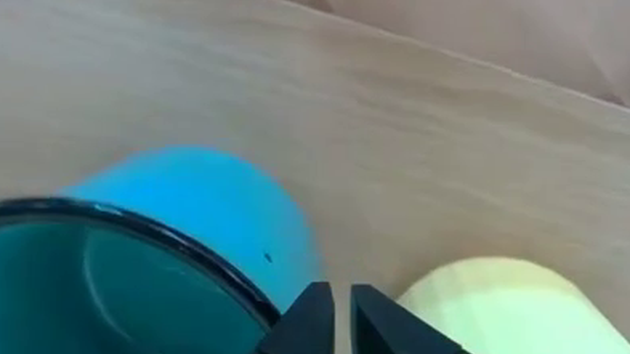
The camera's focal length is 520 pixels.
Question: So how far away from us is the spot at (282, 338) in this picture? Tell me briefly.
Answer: Roughly 0.077 m.

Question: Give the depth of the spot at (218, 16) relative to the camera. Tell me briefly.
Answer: Around 0.187 m.

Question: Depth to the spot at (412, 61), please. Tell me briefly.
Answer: I'd estimate 0.187 m.

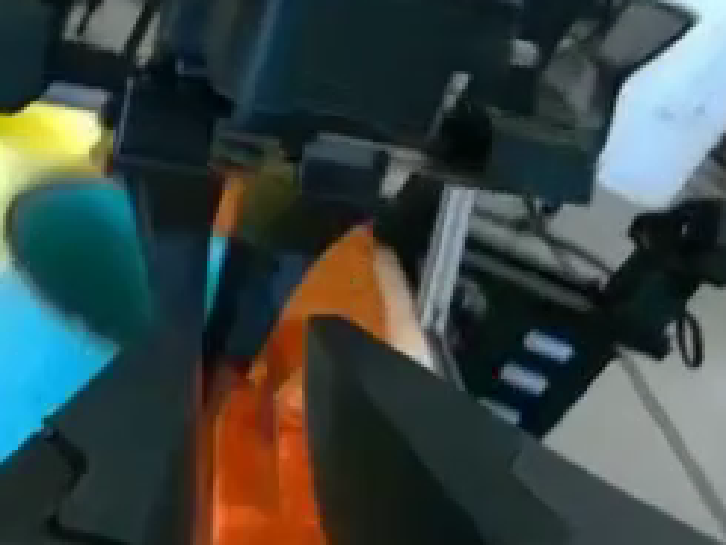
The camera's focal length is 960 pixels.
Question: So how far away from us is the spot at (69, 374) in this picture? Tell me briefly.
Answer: Roughly 0.316 m.

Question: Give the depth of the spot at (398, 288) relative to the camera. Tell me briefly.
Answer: Around 0.817 m.

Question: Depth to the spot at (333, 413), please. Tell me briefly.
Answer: I'd estimate 0.093 m.

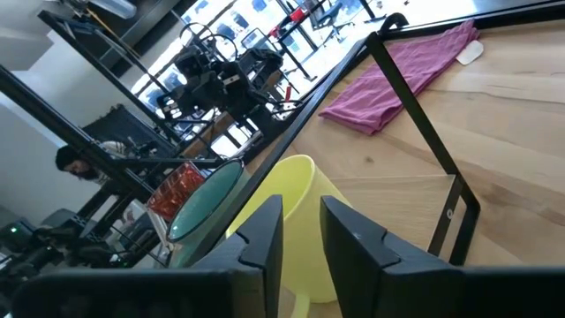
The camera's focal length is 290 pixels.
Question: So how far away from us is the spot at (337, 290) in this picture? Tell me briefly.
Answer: Roughly 0.086 m.

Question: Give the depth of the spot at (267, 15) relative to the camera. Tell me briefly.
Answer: Around 3.877 m.

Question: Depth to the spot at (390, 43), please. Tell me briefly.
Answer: I'd estimate 0.661 m.

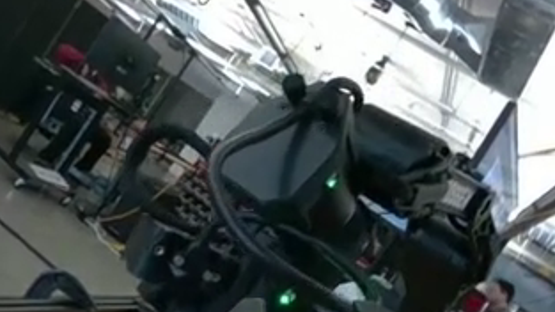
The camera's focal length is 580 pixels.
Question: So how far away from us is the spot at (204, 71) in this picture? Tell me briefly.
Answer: Roughly 5.053 m.

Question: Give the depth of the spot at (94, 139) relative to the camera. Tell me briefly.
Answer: Around 4.772 m.

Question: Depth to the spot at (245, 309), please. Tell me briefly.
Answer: I'd estimate 0.097 m.

